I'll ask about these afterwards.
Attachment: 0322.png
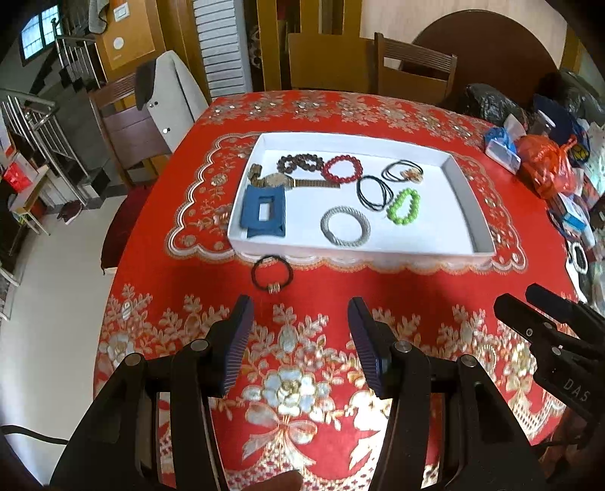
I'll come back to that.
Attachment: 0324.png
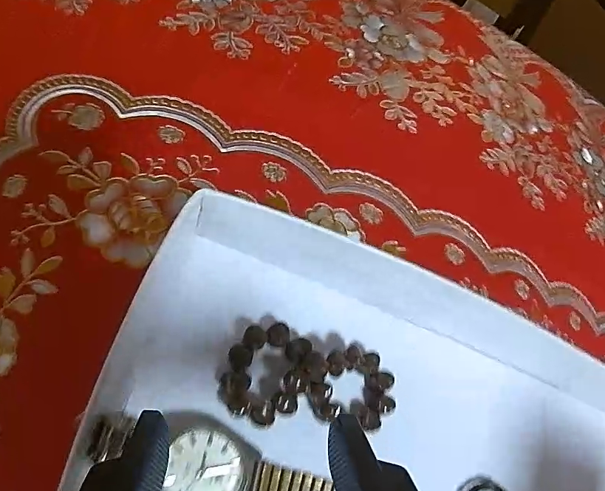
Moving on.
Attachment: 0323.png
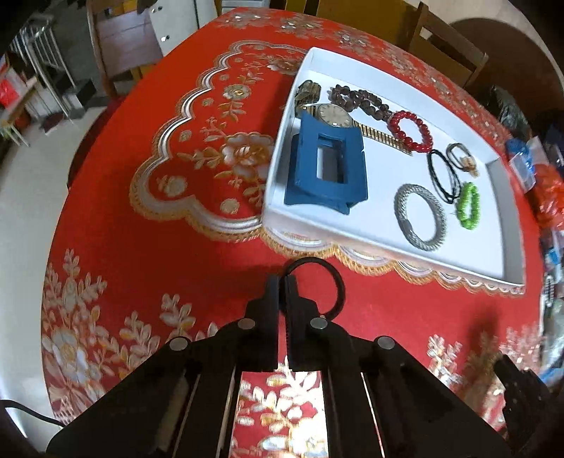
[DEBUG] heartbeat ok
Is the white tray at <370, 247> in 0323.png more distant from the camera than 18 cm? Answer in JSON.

{"answer": false}

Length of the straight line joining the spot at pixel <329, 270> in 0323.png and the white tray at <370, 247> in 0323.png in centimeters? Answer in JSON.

{"answer_cm": 3.2}

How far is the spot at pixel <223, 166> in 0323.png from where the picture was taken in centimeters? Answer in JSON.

{"answer_cm": 15.1}

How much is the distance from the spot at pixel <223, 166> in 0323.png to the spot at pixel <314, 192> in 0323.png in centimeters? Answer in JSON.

{"answer_cm": 7.1}

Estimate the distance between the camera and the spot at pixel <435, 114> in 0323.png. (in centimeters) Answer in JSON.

{"answer_cm": 20.0}

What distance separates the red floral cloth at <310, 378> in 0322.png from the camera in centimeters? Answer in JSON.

{"answer_cm": 19.7}

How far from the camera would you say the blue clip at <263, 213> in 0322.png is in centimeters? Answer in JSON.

{"answer_cm": 28.0}

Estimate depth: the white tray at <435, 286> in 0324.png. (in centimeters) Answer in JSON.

{"answer_cm": 17.8}

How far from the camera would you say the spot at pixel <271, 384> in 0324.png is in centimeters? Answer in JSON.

{"answer_cm": 16.7}

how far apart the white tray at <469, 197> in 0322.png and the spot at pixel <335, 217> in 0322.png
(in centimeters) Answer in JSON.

{"answer_cm": 22.3}

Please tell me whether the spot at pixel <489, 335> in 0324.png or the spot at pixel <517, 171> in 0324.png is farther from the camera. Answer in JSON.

{"answer": "spot at pixel <517, 171> in 0324.png"}

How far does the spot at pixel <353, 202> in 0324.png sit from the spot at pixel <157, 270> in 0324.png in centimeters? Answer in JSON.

{"answer_cm": 10.9}

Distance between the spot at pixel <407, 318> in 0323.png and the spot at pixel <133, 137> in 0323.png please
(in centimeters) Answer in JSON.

{"answer_cm": 27.4}

